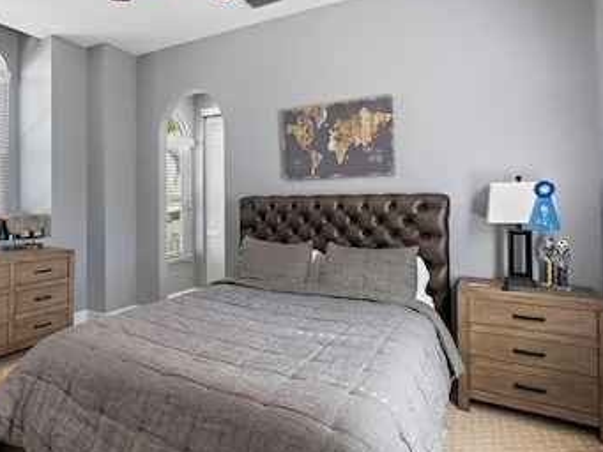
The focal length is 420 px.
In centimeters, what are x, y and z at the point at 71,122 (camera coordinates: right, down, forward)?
(-239, -106, 404)

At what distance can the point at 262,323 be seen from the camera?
6.82ft

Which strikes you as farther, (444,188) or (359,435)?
(444,188)

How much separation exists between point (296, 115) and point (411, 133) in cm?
97

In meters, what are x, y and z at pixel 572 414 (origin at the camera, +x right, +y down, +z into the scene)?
(1.42, 1.03, 2.51)

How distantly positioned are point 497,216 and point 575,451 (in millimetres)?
1317

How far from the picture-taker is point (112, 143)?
4201mm

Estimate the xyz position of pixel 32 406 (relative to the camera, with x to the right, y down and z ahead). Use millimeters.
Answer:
(-1050, 706, 1451)

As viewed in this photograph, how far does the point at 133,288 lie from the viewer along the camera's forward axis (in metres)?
4.47

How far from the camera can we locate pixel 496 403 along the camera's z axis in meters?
2.71

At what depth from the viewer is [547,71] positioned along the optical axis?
3.08 meters

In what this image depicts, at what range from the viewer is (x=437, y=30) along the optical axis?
11.0 ft

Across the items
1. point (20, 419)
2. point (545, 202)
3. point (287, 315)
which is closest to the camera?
point (20, 419)

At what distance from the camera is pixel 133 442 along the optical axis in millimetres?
1286

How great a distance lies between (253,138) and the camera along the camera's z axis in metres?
3.93

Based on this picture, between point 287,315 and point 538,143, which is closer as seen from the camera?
point 287,315

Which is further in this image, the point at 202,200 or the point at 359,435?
the point at 202,200

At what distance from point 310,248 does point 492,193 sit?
1.23 metres

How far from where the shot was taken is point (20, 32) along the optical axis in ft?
13.0

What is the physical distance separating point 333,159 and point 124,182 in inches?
91.0

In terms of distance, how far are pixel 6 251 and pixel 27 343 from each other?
843mm

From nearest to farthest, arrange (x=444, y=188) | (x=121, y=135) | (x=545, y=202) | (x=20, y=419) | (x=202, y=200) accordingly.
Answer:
1. (x=20, y=419)
2. (x=545, y=202)
3. (x=444, y=188)
4. (x=121, y=135)
5. (x=202, y=200)

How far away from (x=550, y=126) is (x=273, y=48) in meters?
2.24
